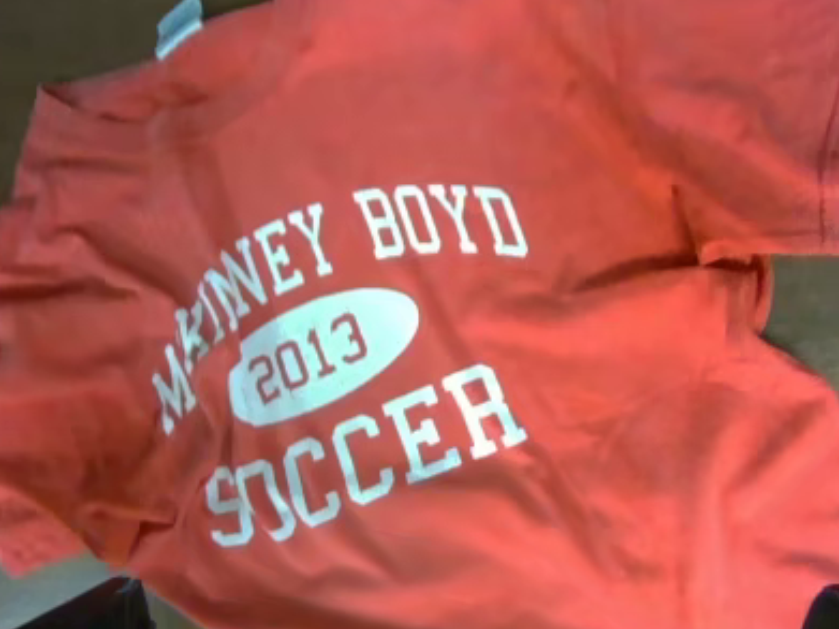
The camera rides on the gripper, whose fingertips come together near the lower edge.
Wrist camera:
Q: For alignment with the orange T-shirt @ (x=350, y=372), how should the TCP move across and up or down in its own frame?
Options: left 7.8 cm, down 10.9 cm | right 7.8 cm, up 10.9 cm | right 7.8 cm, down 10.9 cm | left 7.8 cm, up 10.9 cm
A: left 7.8 cm, down 10.9 cm
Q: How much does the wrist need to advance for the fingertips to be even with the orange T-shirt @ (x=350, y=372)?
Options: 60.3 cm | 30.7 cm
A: 30.7 cm
